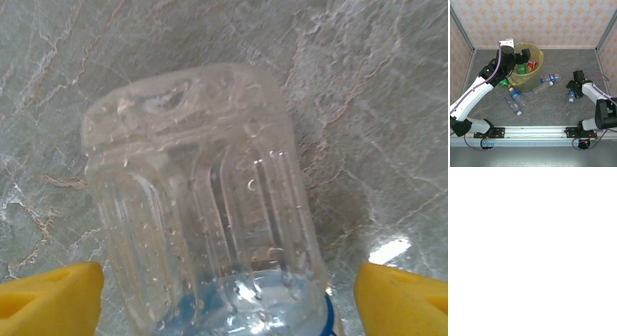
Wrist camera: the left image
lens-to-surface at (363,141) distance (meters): 0.114
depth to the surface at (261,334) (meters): 0.097
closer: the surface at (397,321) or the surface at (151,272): surface at (397,321)
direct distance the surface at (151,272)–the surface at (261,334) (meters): 0.052
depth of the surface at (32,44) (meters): 0.135
